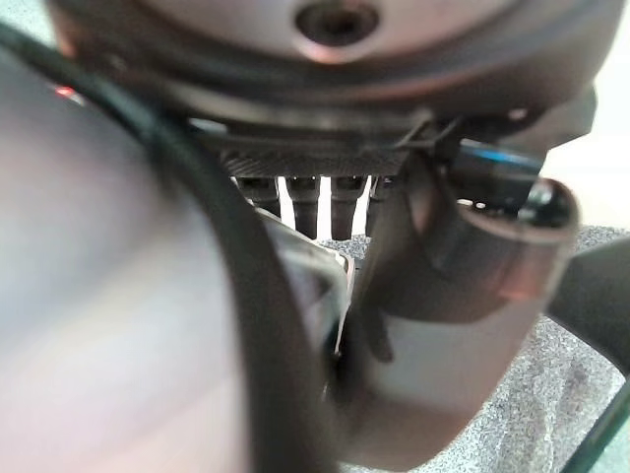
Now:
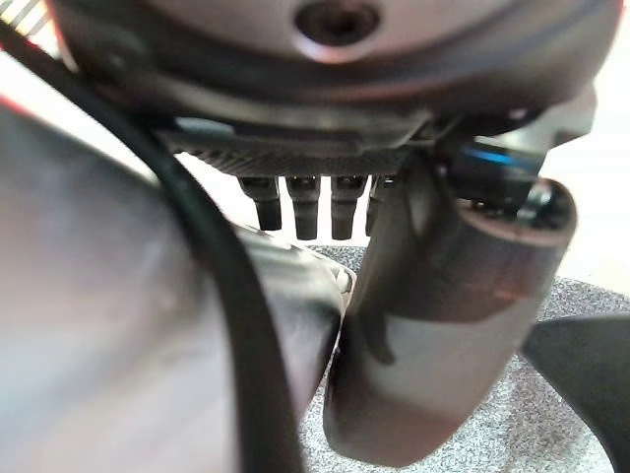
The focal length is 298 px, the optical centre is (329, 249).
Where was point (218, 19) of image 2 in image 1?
on the gripper
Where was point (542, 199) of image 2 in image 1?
on the gripper
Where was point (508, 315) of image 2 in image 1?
on the gripper
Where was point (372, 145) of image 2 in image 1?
on the gripper
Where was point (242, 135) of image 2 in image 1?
on the gripper
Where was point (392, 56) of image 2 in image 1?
on the gripper
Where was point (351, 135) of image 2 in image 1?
on the gripper
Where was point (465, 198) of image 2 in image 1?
on the gripper
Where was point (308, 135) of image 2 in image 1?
on the gripper
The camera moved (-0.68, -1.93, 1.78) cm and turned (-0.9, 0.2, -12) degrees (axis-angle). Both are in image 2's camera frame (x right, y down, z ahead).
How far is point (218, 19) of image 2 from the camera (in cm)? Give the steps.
Match in image 1: it moves with the camera, so can't triangulate
Estimated depth ≈ 4.3 cm
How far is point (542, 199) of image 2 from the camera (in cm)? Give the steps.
Match in image 1: it moves with the camera, so can't triangulate
Estimated depth ≈ 5.9 cm
